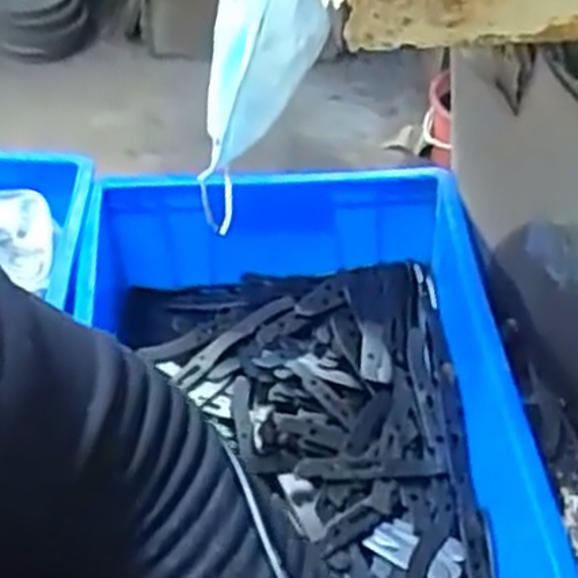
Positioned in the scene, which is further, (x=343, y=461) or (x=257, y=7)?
(x=343, y=461)

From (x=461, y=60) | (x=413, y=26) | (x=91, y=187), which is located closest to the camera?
(x=413, y=26)

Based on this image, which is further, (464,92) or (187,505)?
(464,92)

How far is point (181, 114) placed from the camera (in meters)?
2.097

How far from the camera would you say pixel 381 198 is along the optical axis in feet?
2.622

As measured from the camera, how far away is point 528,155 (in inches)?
26.22

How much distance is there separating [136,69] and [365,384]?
163.7 centimetres

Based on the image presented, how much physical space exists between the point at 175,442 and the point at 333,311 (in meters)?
0.506

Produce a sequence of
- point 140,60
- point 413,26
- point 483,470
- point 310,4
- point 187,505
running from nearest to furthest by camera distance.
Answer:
1. point 187,505
2. point 413,26
3. point 310,4
4. point 483,470
5. point 140,60

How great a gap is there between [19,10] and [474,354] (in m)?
1.745

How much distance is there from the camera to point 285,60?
1.666 ft

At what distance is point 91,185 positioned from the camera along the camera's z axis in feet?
2.583

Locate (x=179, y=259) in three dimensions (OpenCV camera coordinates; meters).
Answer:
(-0.095, -0.026, 0.844)

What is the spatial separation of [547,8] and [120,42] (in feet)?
6.362

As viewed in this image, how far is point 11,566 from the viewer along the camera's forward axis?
0.956 feet

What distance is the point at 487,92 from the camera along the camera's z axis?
63.5cm

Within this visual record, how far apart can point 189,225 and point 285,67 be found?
322mm

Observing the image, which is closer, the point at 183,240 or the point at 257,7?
the point at 257,7

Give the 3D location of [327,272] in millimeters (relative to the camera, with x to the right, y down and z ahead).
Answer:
(33, -15, 835)

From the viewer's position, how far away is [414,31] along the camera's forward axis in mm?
437

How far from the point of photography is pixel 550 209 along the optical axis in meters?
0.685

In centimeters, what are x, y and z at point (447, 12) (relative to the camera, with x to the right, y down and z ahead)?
(7.1, -12.4, 43.0)

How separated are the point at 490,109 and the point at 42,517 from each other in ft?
1.534
